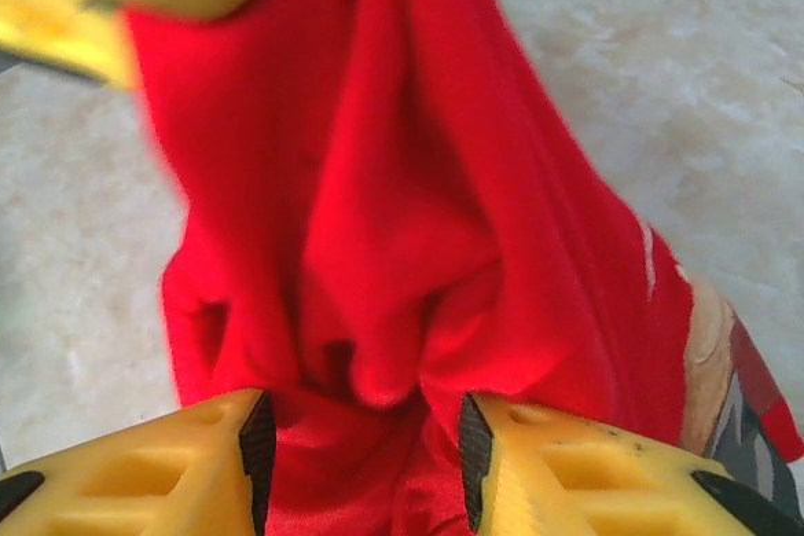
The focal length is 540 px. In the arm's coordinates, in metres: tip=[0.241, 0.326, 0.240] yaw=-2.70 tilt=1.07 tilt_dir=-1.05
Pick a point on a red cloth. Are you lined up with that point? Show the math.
Red cloth: at (494, 282)
Spot straight below the gripper: (368, 416)
Gap right in the picture ≈ 0.022 m
Gap up in the picture ≈ 0.014 m
Picture right, in the arm's axes = (cos(yaw), sin(yaw)) = (cos(-2.70), sin(-2.70)) = (-0.904, -0.427)
Picture up, in the arm's axes = (-sin(yaw), cos(yaw)) = (0.427, -0.904)
Move = gap right × picture right + gap up × picture up = 0.022 × (-0.904, -0.427) + 0.014 × (0.427, -0.904) = (-0.014, -0.022) m
New position = tip + move = (0.241, 0.326) + (-0.014, -0.022) = (0.227, 0.304) m
Length of the move = √((-0.014)² + (-0.022)²) = 0.026 m
Lined up (within 0.02 m)? 0.026 ≥ 0.02, so no
